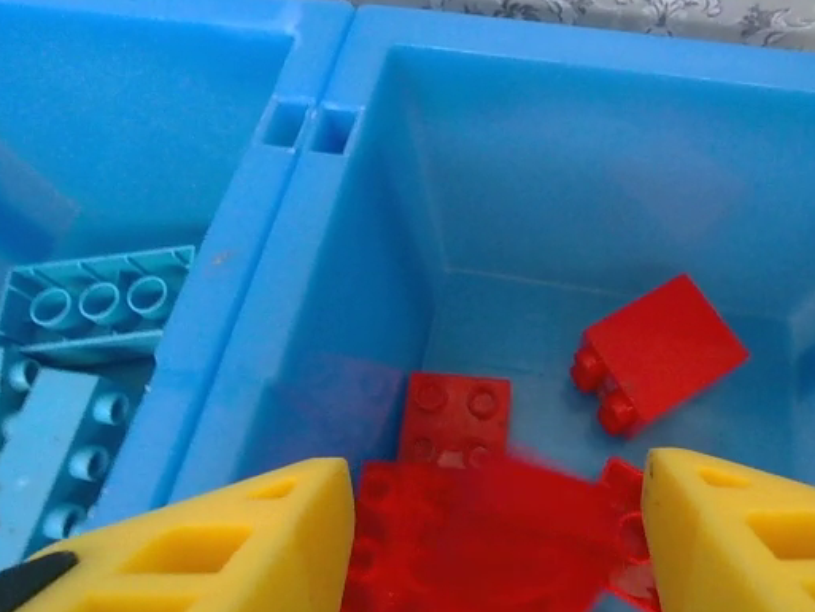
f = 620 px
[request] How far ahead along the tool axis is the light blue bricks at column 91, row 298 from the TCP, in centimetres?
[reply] Roughly 11.1 centimetres.
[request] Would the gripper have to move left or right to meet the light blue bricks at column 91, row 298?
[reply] Left.
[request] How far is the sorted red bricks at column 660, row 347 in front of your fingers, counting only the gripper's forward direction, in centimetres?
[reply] Roughly 8.4 centimetres.
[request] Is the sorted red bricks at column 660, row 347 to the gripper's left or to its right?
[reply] Right.
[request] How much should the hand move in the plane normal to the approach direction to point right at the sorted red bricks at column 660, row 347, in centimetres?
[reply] 5.0 centimetres right and 3.3 centimetres down.
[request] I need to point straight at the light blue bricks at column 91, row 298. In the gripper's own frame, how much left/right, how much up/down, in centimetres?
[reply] 13.5 centimetres left and 3.2 centimetres down.
